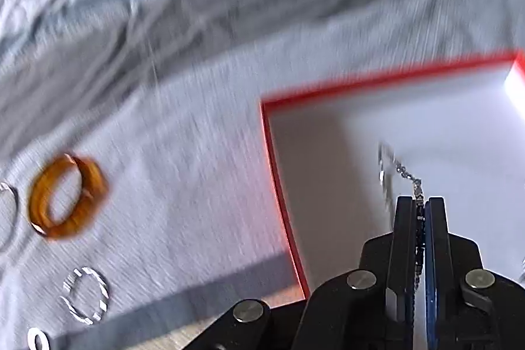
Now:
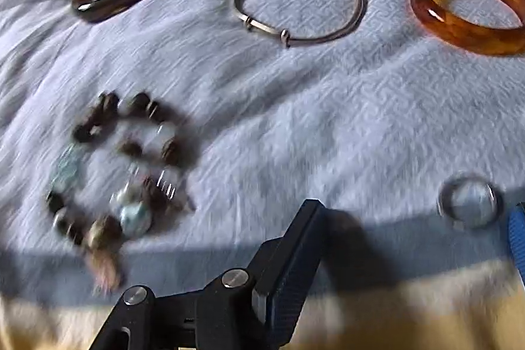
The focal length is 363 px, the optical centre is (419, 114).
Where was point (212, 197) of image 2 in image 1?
out of view
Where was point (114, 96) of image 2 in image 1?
out of view
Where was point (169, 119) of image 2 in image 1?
out of view
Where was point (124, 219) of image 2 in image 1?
out of view
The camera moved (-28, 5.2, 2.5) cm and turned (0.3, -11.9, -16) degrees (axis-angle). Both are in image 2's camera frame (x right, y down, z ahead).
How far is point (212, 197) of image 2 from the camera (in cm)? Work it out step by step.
Match in image 1: out of view, so can't triangulate
Depth ≈ 10.8 cm
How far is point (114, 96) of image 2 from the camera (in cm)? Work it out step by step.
Match in image 1: out of view, so can't triangulate
Depth ≈ 11.2 cm
